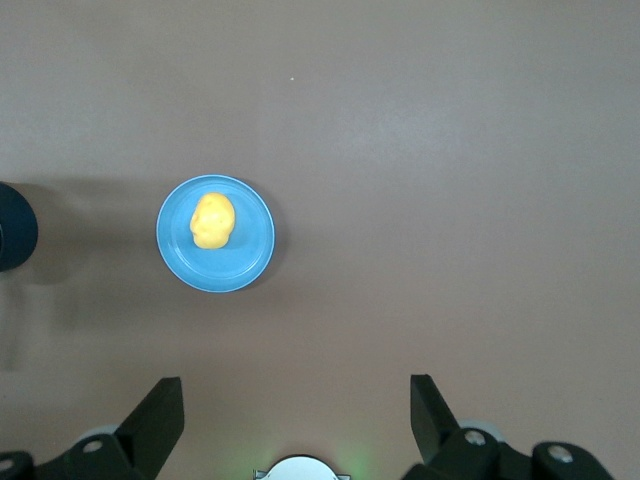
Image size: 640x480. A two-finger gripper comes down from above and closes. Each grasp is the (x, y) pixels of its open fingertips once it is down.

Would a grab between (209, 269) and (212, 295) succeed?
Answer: Yes

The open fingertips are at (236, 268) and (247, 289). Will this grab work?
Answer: Yes

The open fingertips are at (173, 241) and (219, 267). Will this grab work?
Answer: No

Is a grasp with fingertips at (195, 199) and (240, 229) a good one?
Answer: Yes

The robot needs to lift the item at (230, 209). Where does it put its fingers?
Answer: [[191, 210], [239, 231]]

